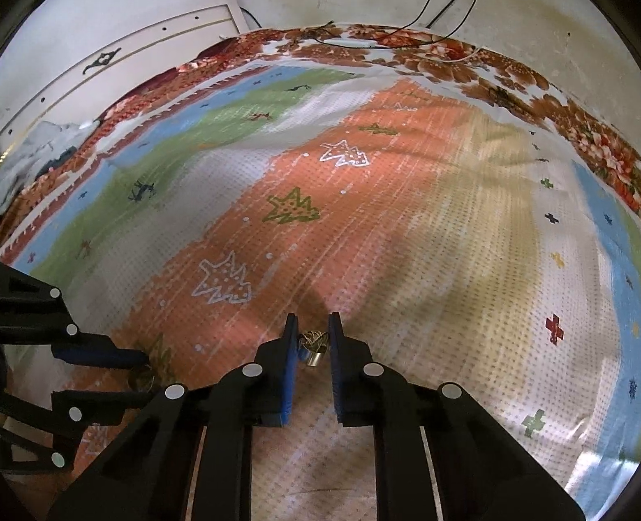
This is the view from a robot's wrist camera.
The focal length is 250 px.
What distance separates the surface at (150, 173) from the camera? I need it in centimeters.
20.4 cm

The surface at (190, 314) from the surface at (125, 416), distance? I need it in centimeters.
7.3 cm

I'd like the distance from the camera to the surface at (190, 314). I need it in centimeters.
12.3 cm

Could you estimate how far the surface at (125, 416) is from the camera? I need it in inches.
3.3 in

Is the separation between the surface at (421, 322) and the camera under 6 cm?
no

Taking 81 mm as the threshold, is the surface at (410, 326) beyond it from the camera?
yes

